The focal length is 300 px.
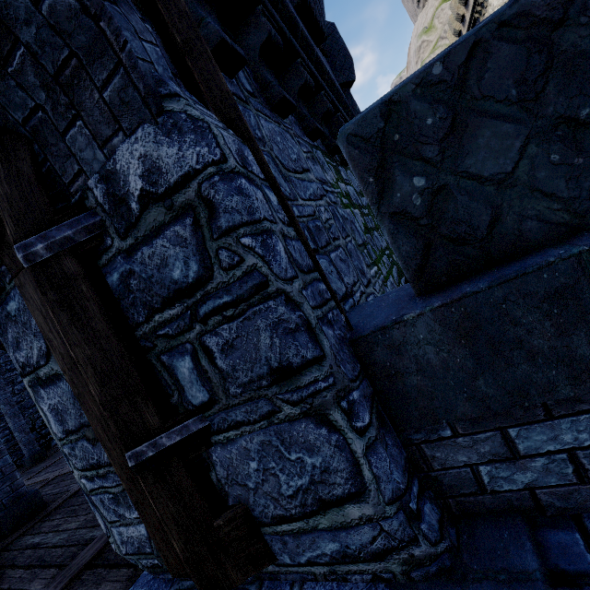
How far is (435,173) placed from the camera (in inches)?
55.6

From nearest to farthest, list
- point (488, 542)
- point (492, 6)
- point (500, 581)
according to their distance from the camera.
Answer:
point (500, 581) → point (488, 542) → point (492, 6)

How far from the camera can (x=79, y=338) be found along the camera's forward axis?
4.91 feet

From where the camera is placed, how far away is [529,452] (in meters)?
1.27

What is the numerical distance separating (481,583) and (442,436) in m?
0.52

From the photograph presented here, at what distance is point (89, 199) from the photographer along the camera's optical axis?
4.93 ft

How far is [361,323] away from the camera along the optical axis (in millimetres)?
1663

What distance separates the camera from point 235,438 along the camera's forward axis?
58.0 inches

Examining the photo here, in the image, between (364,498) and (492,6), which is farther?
(492,6)

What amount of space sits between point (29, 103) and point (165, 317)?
1201 millimetres

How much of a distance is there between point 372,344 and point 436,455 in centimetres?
62

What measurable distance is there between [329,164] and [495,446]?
13.4 feet

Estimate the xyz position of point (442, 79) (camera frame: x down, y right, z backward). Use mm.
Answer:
(-966, 664, -1323)

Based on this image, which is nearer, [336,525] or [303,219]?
[336,525]

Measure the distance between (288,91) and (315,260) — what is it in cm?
332

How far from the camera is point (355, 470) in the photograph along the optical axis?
4.14 feet

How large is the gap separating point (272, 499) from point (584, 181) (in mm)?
1992

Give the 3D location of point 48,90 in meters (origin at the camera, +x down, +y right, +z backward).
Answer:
(-0.94, -1.14, -1.36)

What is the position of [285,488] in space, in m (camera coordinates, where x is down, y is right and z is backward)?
(0.93, -0.05, -1.42)

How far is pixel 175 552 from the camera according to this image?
187 centimetres

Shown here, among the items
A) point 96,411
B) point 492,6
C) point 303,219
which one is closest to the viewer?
point 96,411

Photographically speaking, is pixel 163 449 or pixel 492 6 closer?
pixel 163 449

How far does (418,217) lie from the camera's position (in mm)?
1480
